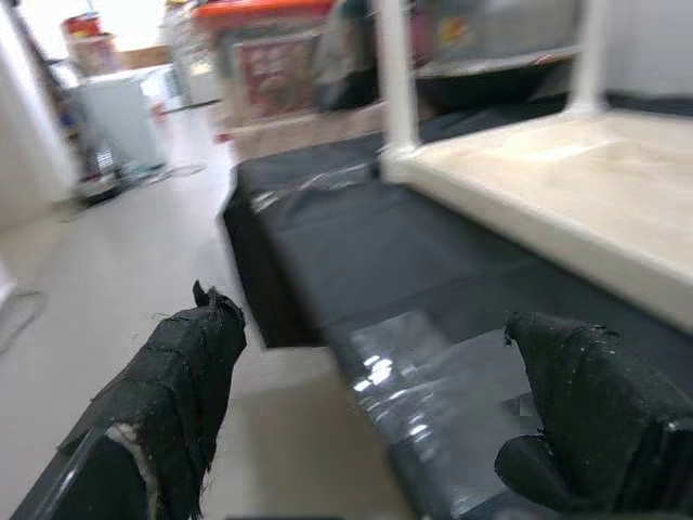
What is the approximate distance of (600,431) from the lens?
73mm

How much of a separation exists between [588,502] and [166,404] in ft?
0.235

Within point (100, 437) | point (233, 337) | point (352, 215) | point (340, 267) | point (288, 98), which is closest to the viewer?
point (100, 437)

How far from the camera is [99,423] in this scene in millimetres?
61

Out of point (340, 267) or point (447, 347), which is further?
point (340, 267)

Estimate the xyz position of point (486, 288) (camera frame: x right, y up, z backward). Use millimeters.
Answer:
(116, -25, -376)

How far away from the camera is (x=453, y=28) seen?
0.991 m

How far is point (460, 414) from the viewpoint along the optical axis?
265 mm

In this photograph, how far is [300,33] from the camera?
1141mm

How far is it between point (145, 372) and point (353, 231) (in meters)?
0.446

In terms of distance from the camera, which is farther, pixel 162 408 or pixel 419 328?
pixel 419 328

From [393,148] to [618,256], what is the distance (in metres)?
0.359

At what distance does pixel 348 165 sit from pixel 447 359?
1.607 feet

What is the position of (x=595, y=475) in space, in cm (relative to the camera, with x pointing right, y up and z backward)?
(4.1, -3.6, -7.4)

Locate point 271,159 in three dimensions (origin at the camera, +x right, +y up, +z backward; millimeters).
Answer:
(-151, 190, -841)

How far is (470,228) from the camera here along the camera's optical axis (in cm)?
48.3

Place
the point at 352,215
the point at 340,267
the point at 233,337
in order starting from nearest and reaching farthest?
1. the point at 233,337
2. the point at 340,267
3. the point at 352,215

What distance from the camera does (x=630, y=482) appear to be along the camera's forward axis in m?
0.067

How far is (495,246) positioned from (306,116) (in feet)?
2.925

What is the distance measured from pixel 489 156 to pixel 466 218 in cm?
12.2

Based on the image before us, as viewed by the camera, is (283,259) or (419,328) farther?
(283,259)

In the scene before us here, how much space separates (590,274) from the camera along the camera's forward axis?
0.365 meters

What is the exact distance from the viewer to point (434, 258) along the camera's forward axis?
0.433 metres
